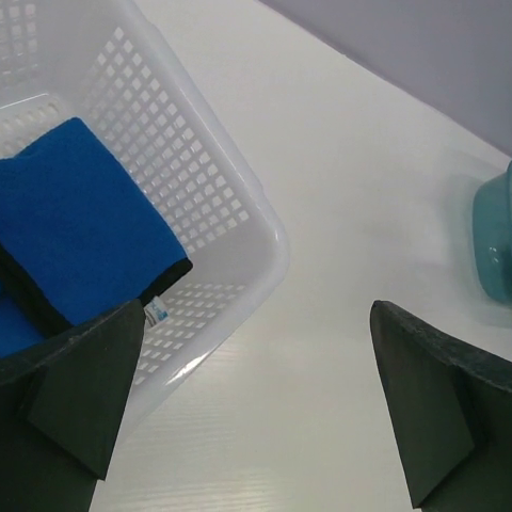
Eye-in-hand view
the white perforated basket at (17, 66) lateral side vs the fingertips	Left
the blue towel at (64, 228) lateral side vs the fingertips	Left
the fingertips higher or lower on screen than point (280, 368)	Higher
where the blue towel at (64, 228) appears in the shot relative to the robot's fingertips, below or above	Above
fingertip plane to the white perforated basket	21.9 cm
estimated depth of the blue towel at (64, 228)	29.2 cm
